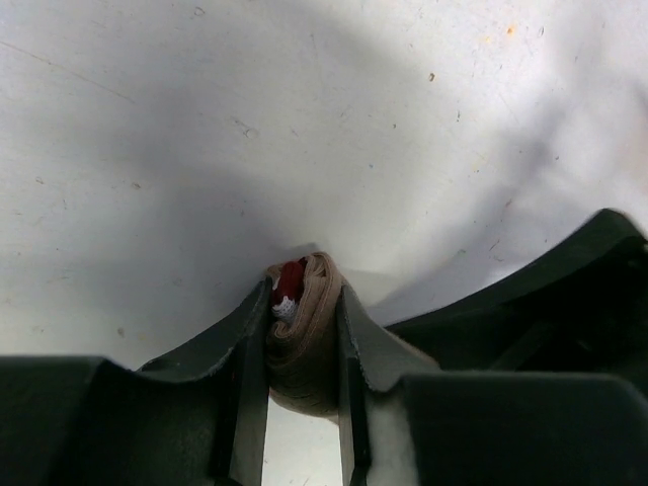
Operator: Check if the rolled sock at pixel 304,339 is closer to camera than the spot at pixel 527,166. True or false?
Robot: true
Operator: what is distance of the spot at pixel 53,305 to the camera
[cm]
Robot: 11.3 centimeters
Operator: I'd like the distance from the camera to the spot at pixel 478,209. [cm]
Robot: 20.7 centimeters
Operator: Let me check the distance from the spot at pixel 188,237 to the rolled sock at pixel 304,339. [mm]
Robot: 49 millimeters
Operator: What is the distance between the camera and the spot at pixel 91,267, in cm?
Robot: 11.4 centimeters
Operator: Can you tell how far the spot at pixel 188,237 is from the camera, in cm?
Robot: 12.6 centimeters
